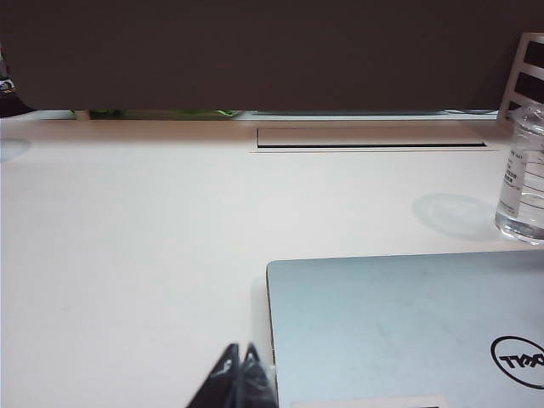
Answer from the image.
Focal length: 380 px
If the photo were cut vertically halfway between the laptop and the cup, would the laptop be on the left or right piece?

left

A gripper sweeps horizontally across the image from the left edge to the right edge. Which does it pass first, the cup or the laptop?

the laptop

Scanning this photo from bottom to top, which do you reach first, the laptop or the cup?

the laptop

